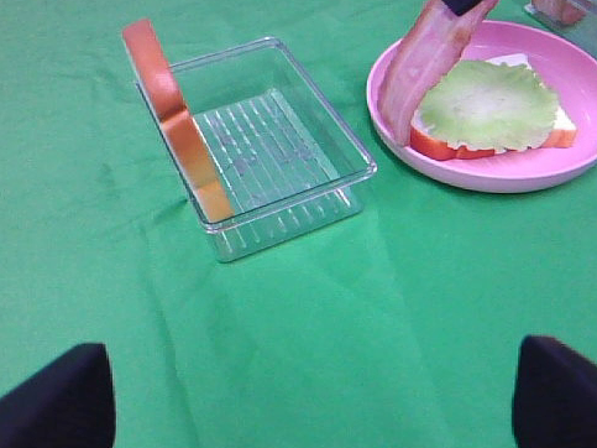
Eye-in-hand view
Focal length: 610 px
| lens-to-surface at 545,172 distance | 45.7 centimeters |
| lens-to-surface at 450,323 distance | 40.6 centimeters |
| lens-to-surface at 460,348 distance | 39.4 centimeters |
| lens-to-surface at 351,360 distance | 39.2 centimeters |
